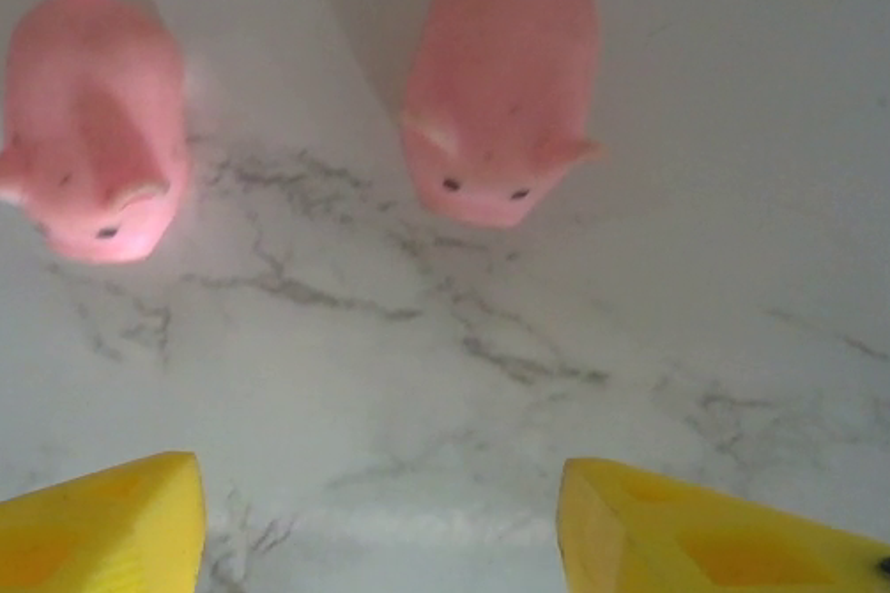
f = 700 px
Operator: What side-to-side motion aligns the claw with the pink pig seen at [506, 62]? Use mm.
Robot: Right by 19 millimeters
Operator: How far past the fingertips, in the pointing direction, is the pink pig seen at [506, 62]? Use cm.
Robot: 3.8 centimeters
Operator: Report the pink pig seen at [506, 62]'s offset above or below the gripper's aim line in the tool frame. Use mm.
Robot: Up by 49 millimeters
